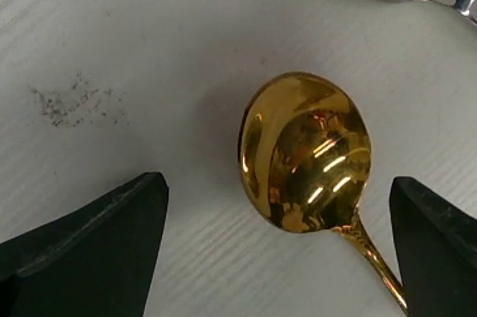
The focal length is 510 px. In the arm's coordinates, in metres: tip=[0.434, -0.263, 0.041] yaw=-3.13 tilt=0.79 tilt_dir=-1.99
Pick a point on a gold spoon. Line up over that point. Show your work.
Gold spoon: pixel (305, 153)
Where the gripper would land: (278, 185)
Offset right in the image ≈ 0.002 m
Offset up in the image ≈ 0.012 m
Image right, in the arm's axes = (cos(yaw), sin(yaw)) = (cos(-3.13), sin(-3.13)) = (-1.000, -0.012)
Image up, in the arm's axes = (-sin(yaw), cos(yaw)) = (0.012, -1.000)
Move = offset right × image right + offset up × image up = 0.002 × (-1.000, -0.012) + 0.012 × (0.012, -1.000) = (-0.002, -0.012) m
Goal = tip + move = (0.434, -0.263) + (-0.002, -0.012) = (0.432, -0.275) m
Distance to move = √((-0.002)² + (-0.012)²) = 0.012 m
Lined up before moving (within 0.02 m)? 0.012 < 0.02, so yes
